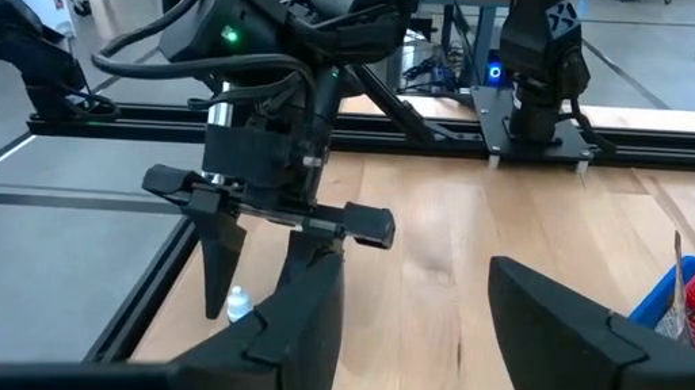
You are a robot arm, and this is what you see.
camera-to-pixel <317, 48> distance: 11.8 inches.
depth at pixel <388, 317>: 13.5 inches.
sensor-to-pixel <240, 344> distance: 2.5 inches.
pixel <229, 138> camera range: 10.8 inches.
